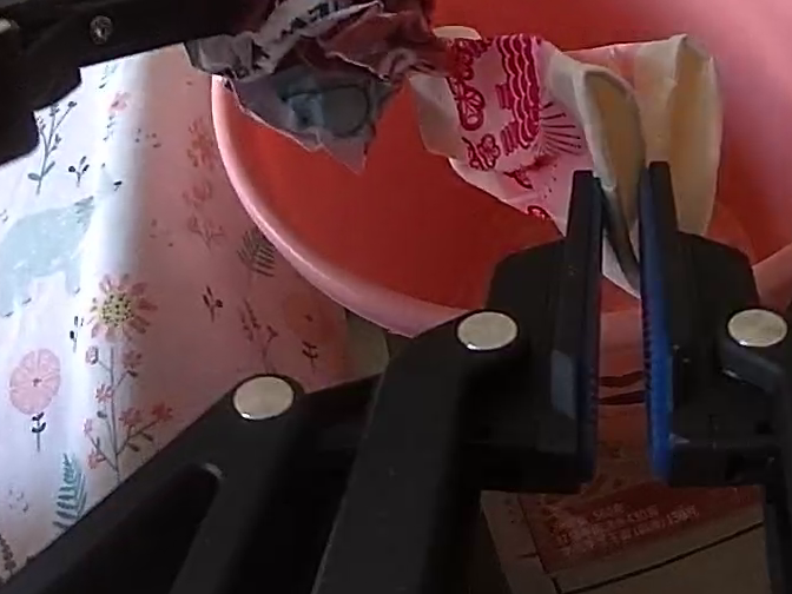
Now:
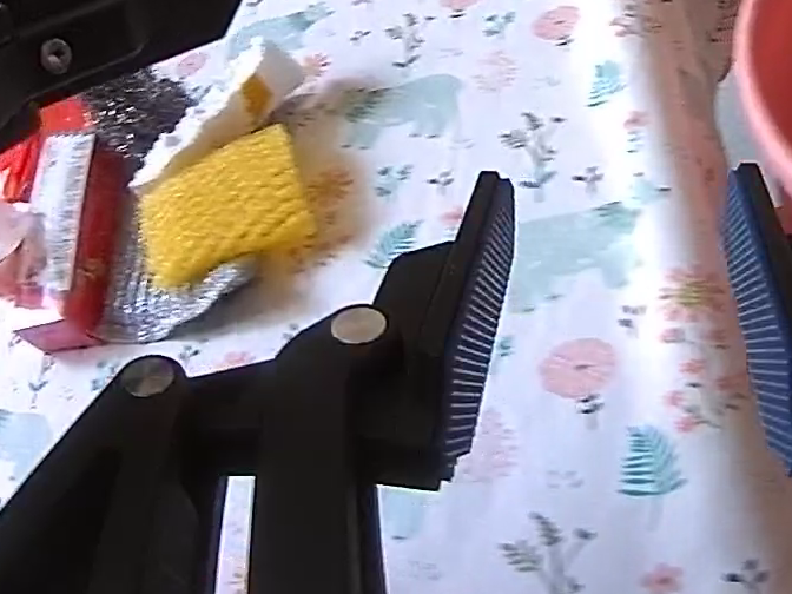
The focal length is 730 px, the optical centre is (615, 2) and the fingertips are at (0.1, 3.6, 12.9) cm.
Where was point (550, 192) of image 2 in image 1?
[47, 185]
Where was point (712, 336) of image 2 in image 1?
[125, 360]
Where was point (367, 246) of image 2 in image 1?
out of view
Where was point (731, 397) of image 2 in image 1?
[133, 435]
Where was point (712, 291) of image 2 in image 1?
[137, 306]
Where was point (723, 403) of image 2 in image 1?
[123, 441]
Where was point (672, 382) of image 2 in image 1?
[89, 409]
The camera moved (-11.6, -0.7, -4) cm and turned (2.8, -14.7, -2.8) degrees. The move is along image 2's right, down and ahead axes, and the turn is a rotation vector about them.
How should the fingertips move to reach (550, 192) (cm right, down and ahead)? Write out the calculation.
Match in image 1: (47, 185)
Lens distortion: too large to triangulate
Depth by eye ≈ 26.0 cm
Right of the camera ≈ -2.4 cm
Down from the camera ≈ 7.0 cm
Offset = (right, down, depth) - fingertips = (-2.4, 7.0, 26.0) - (0.1, 3.6, 12.9) = (-2.5, 3.4, 13.1) cm
Is that point where the fingertips would close? no
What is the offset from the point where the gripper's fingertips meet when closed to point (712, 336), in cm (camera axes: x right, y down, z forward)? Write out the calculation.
Match in image 1: (125, 360)
Lens distortion: too large to triangulate
Depth by eye ≈ 19.5 cm
Right of the camera ≈ 2.8 cm
Down from the camera ≈ 9.7 cm
Offset = (right, down, depth) - fingertips = (2.8, 9.7, 19.5) - (0.1, 3.6, 12.9) = (2.7, 6.1, 6.6) cm
Is that point where the fingertips would close? no
